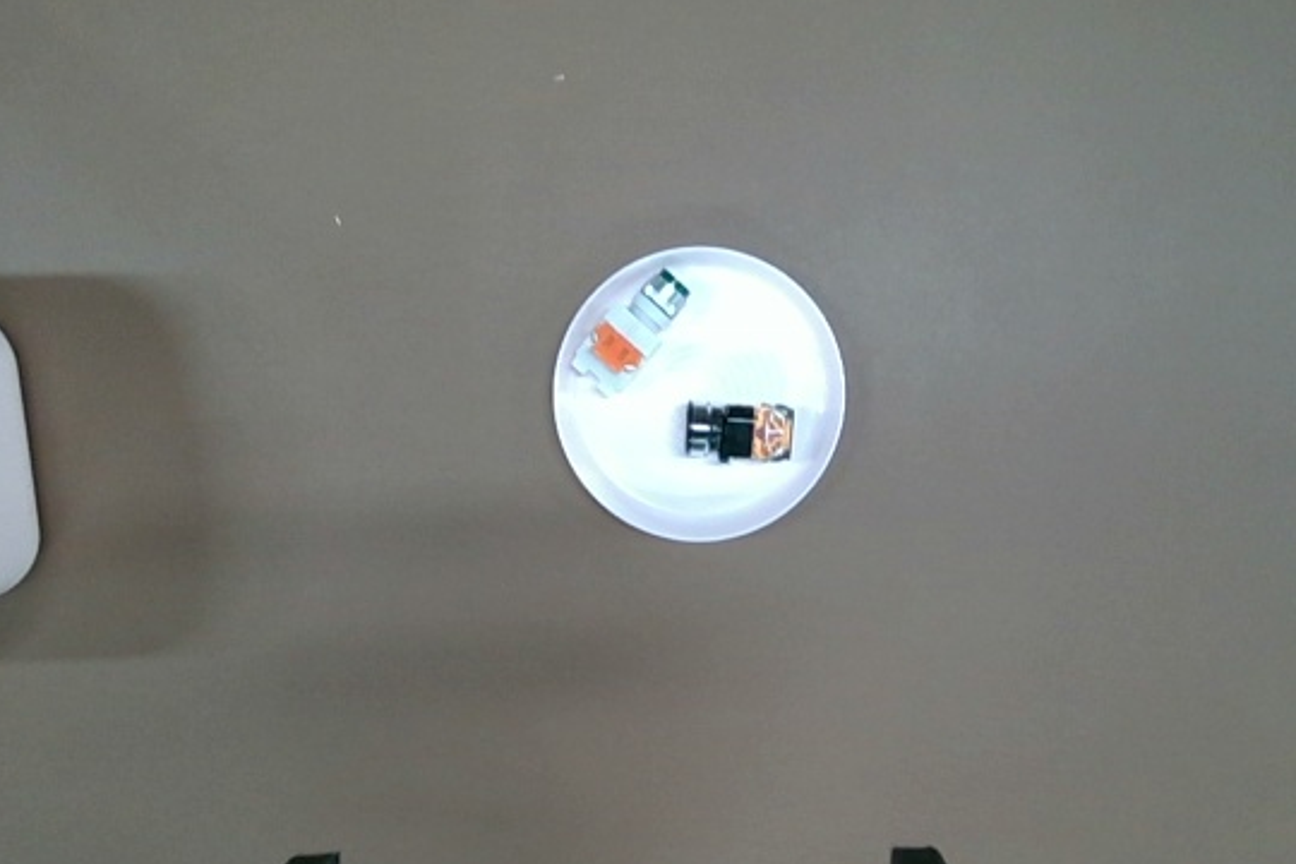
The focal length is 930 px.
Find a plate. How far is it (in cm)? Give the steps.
Position in the image: (750, 339)
Opposite edges: (699, 248), (699, 541)
Apparent span = 541 − 248 = 293 px
Physical span ≈ 18.5 cm
Depth = focal length × physical span ÷ apparent span = 930 × 18.5 ÷ 293 = 58.7 cm
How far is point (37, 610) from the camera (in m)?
0.637
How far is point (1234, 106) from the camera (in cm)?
56.8
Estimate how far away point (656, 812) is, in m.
0.647
